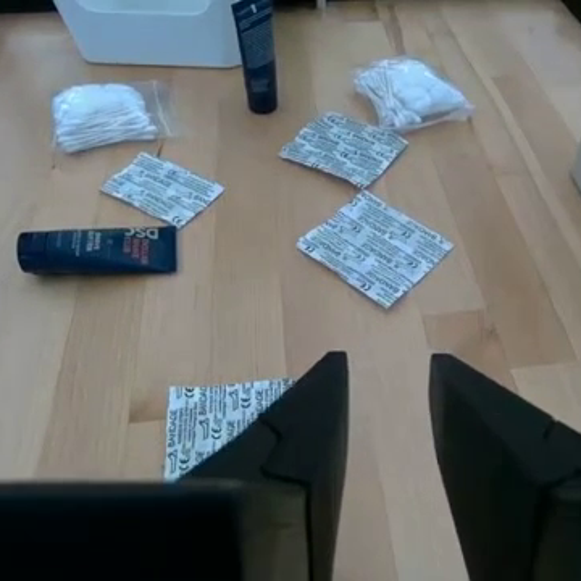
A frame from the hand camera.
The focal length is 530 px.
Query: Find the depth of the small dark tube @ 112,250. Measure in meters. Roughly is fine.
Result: 0.37 meters.
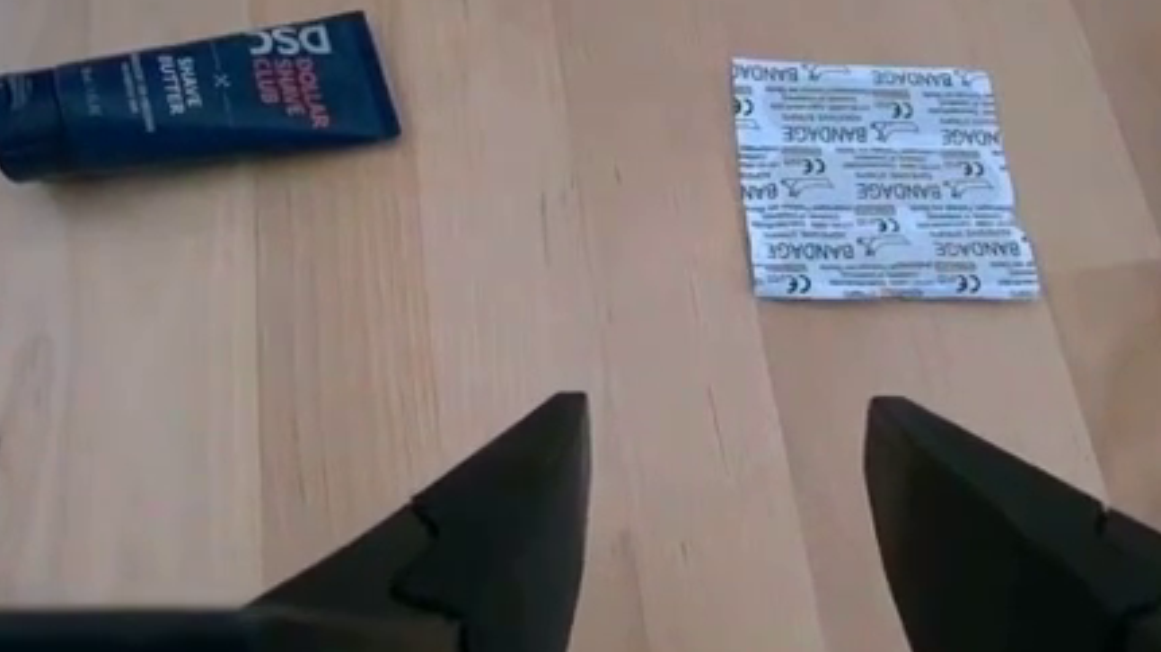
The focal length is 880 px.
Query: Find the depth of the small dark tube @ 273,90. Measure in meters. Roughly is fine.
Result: 0.25 meters.
